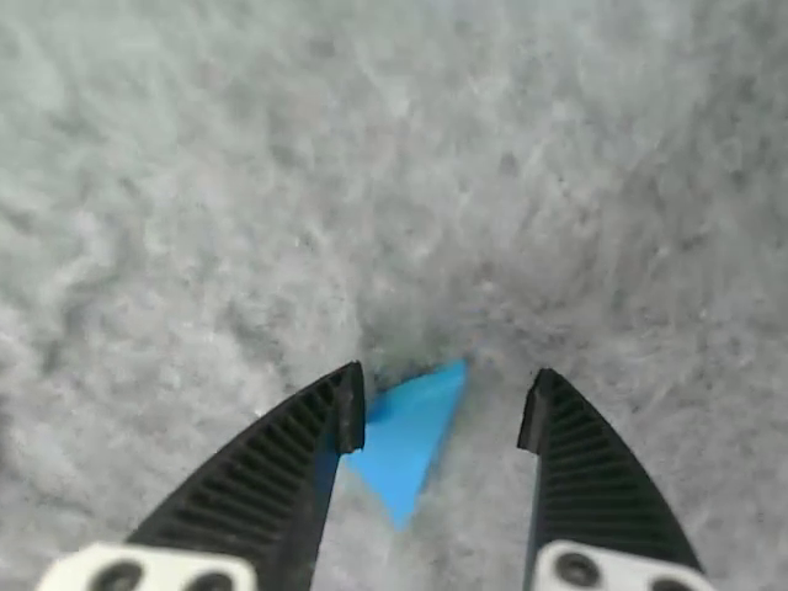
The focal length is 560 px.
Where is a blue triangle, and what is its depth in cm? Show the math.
Pixel: (409, 419)
Edge pixels: (367, 418), (438, 447)
Size in pixels = sqrt((438 - 367)**2 + (447 - 418)**2) = 77 px
Real size ~ 1.9 cm
Distance = focal length * real size / size in pixels = 560 * 1.9 / 77 = 13.8 cm
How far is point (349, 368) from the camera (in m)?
0.125
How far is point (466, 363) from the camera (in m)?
0.128
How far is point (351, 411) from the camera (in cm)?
11.8
